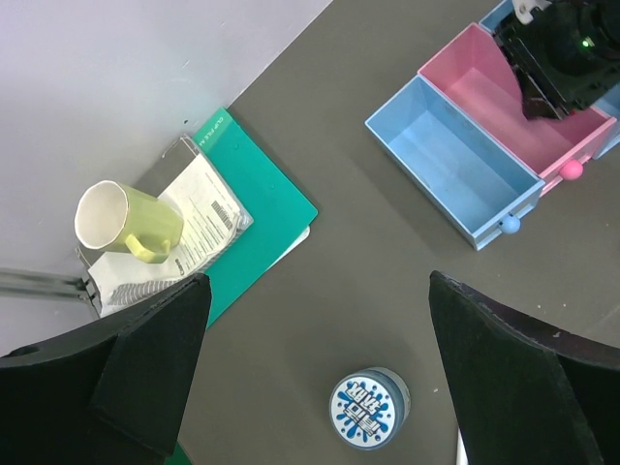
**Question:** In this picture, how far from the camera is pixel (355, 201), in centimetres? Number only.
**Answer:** 46.0

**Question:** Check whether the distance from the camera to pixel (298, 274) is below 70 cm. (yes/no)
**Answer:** yes

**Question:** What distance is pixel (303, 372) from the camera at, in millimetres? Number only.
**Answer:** 434

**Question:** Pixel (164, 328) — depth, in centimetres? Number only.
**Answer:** 10.7

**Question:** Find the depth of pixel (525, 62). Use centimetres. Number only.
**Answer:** 30.9

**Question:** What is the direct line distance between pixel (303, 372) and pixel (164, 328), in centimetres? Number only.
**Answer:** 35.4

